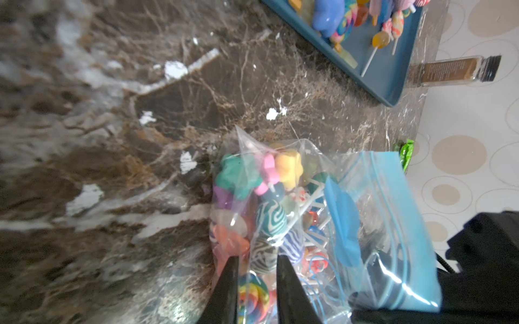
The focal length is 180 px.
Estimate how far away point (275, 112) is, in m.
0.124
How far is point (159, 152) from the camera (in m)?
0.081
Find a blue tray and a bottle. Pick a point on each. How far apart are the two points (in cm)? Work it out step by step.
Blue tray: at (382, 81), depth ≈ 23.6 cm
Bottle: at (465, 70), depth ≈ 35.1 cm
Difference across the image ≈ 25.1 cm
Depth difference = 35.1 - 23.6 = 11.5 cm
Straight-line distance = √(difference across the image² + depth difference²) = √(25.1² + 11.5²) = 27.6 cm
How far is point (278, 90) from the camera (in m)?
0.121
